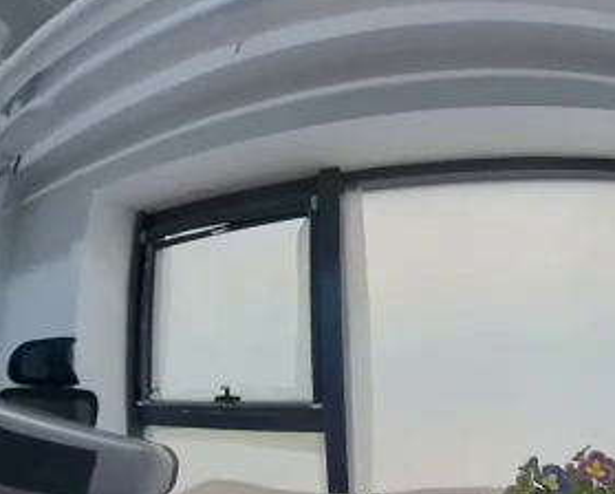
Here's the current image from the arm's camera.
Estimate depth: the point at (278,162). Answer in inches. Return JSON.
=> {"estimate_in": 49.8}
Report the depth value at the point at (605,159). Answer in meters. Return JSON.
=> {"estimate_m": 1.004}
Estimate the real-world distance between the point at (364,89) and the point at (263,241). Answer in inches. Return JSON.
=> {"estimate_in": 26.2}
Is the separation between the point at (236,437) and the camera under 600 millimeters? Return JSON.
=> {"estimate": false}
